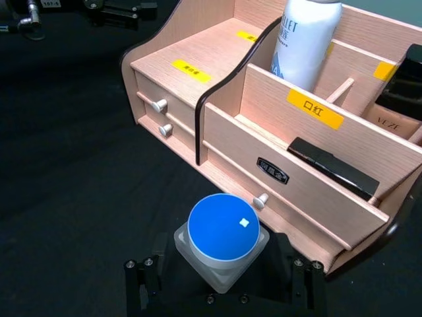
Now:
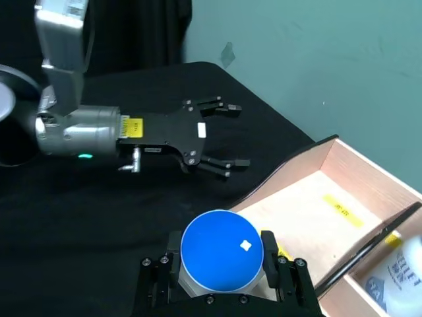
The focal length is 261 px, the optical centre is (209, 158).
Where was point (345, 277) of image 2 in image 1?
[249, 64]
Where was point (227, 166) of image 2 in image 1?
[133, 9]
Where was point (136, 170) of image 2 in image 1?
[34, 20]
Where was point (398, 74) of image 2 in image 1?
out of view
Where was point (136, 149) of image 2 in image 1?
[30, 1]
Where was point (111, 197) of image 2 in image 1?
[36, 92]
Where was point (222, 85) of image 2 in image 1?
out of view
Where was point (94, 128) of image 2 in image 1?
out of view
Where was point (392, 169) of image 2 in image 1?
hidden
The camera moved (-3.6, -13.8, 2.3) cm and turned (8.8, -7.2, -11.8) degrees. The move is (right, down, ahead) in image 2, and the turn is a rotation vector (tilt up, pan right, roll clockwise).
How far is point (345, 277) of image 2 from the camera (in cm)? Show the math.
Match in image 1: (249, 64)
Lens distortion: small
Corrected for the turn = (249, 64) rotated by (-8.8, 7.2, 11.8) degrees = (295, 118)
Disparity in y = 118 - 277 = -159 px
Pixels from centre = 118 - 158 = -40 px
Depth = (focal length * move down - pixels from centre * move ahead) / disparity = (261 * (-13.8) - (-40) * 2.3) / (-159) = (-3601.8 - (-92)) / (-159) = -3509.8 / (-159) = 22.1 cm
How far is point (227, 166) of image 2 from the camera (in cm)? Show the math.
Match in image 1: (133, 9)
Lens distortion: small
Corrected for the turn = (133, 9) rotated by (-8.8, 7.2, 11.8) degrees = (196, 53)
Disparity in y = 53 - 166 = -113 px
Pixels from centre = 53 - 158 = -105 px
Depth = (focal length * move down - pixels from centre * move ahead) / disparity = (261 * (-13.8) - (-105) * 2.3) / (-113) = (-3601.8 - (-241.5)) / (-113) = -3360.3 / (-113) = 29.7 cm
